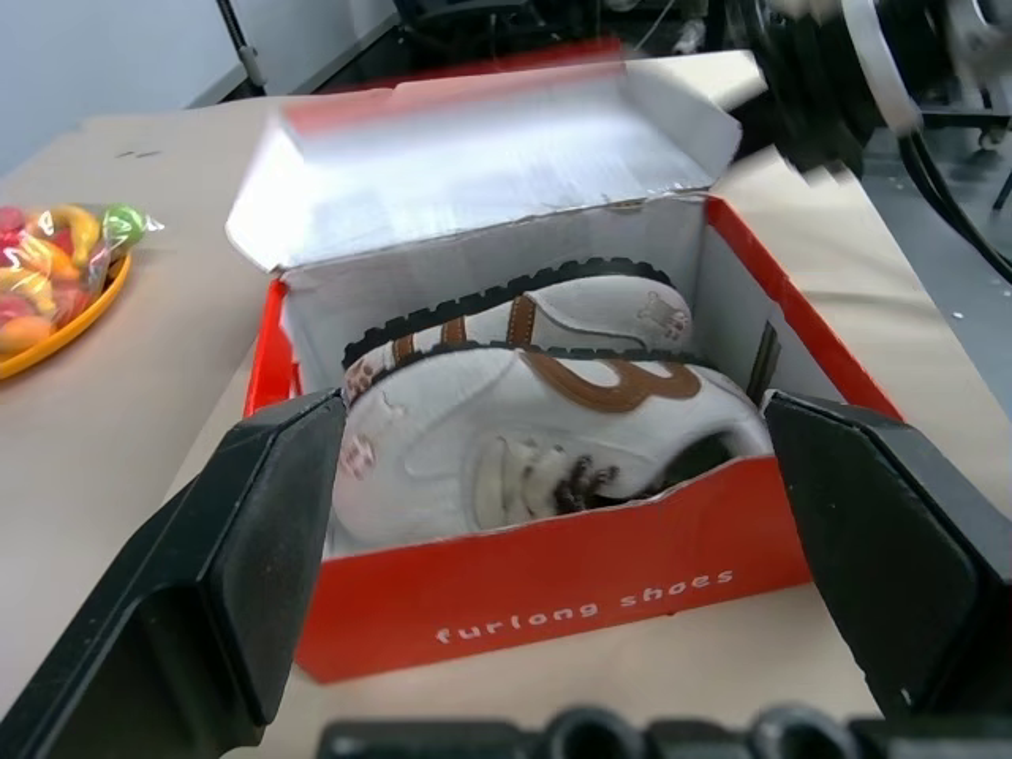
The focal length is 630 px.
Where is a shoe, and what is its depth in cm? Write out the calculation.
Pixel: (598, 304)
Edges: (346, 350), (684, 298)
Span in the image = √((684 - 346)² + (350 - 298)²) = 342 px
Real span ≈ 12.0 cm
Distance from the camera = focal length × real span / span in the image = 630 × 12.0 / 342 = 22.1 cm
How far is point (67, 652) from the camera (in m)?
0.053
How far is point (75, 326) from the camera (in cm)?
33.8
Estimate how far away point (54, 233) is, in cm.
36.4
